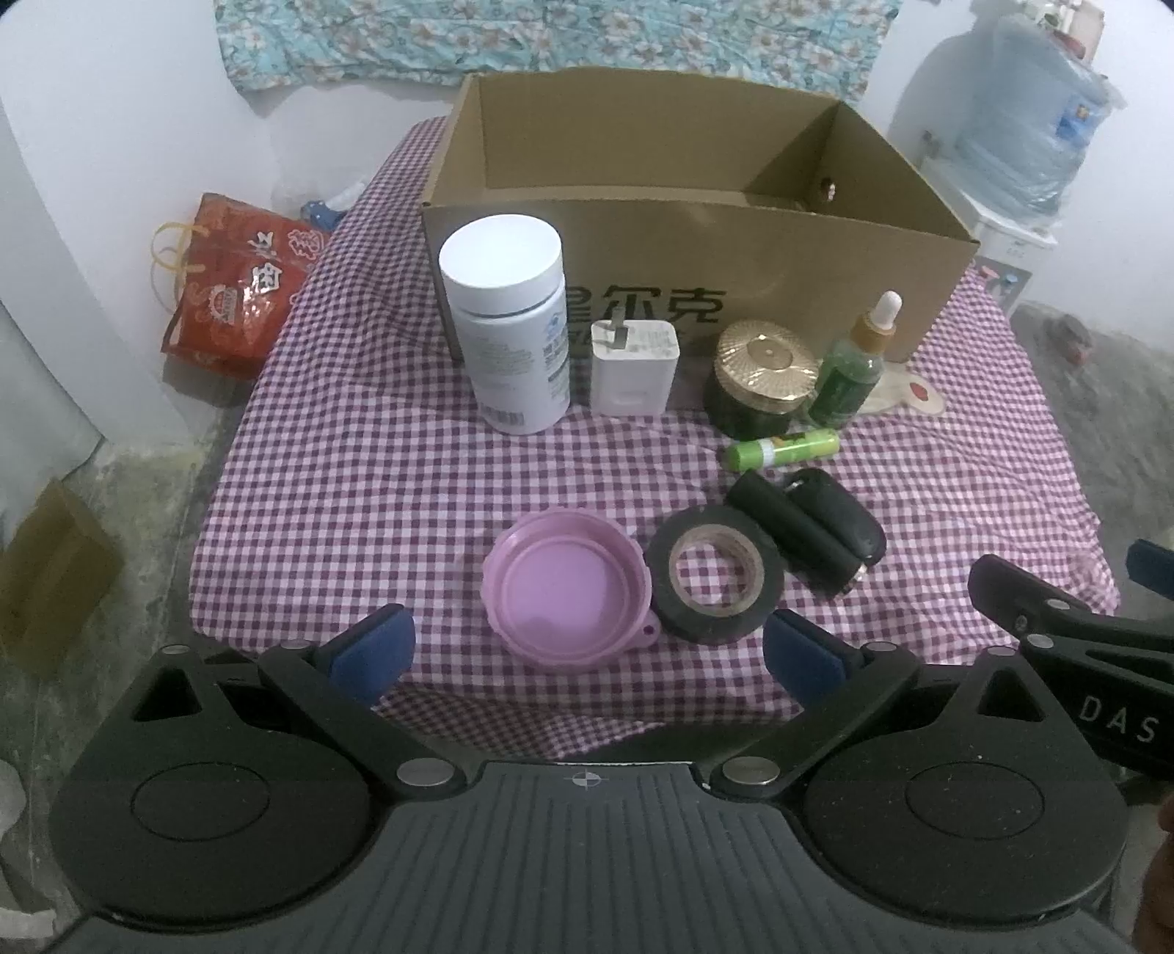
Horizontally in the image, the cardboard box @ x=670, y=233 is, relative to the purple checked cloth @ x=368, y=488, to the right.
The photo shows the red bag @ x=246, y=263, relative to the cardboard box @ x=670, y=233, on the left.
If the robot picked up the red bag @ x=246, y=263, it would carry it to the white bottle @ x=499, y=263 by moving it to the right in the frame.
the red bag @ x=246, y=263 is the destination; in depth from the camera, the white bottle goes farther
